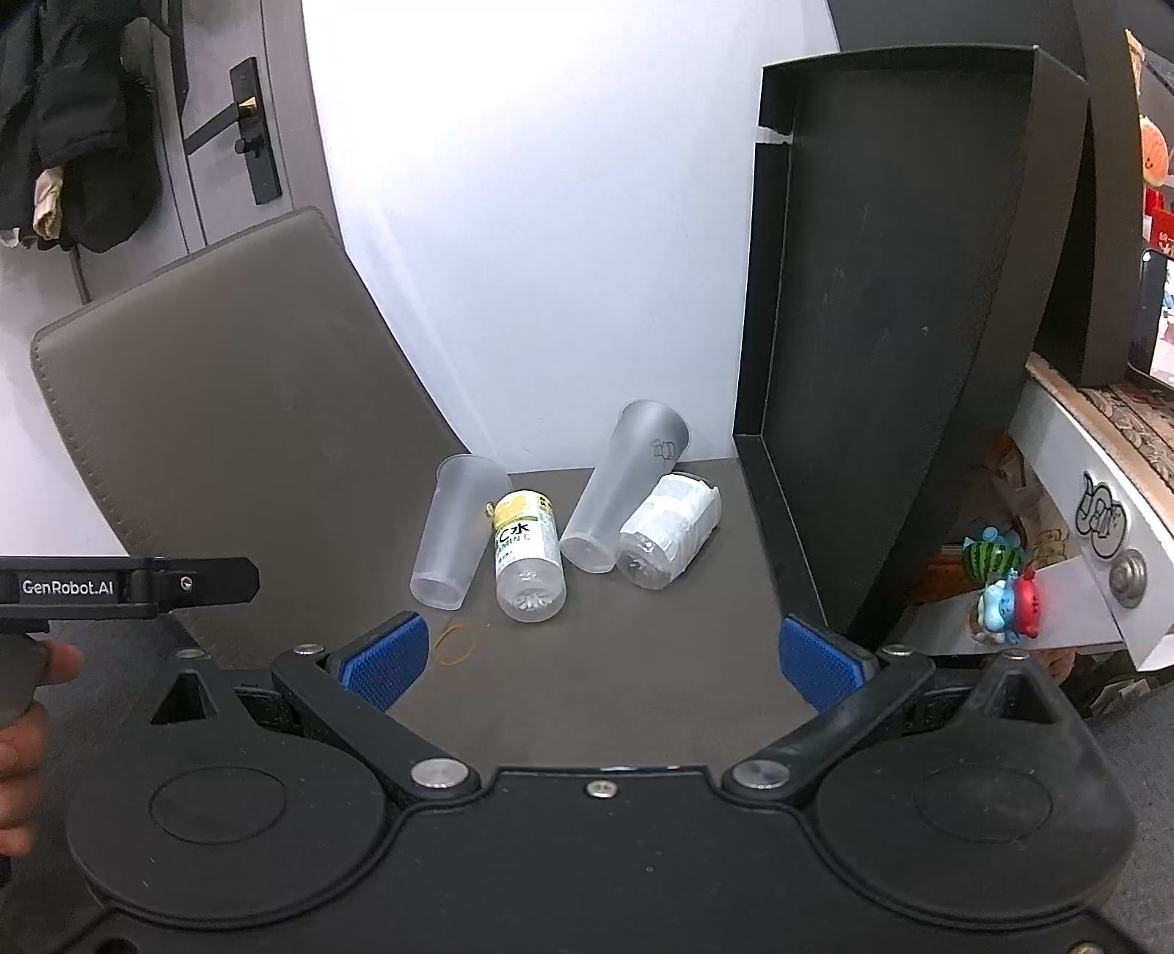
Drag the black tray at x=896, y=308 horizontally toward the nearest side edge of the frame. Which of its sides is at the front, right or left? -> right
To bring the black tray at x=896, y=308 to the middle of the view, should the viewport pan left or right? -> right
